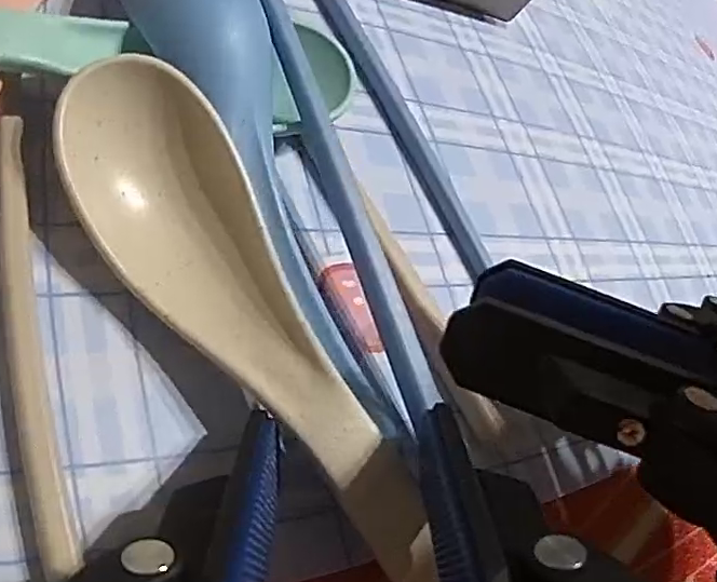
What's the z-distance of the surface at (252, 102) from the camera? No need to be exact. -> 6 in or so.
camera to the surface at (108, 162) distance pls
No need to be exact. -> Approximately 5 in.
please estimate depth for the surface at (239, 569)
No need to be exact. -> It's about 3 in away.
Checking: how far is the surface at (601, 335) from my camera right now? No need to be exact. -> The surface at (601, 335) sits about 5 in away.
Not the pixel distance, the real one: how far is the surface at (531, 552) from the surface at (127, 237)? No need to be exact. -> That's roughly 4 in.
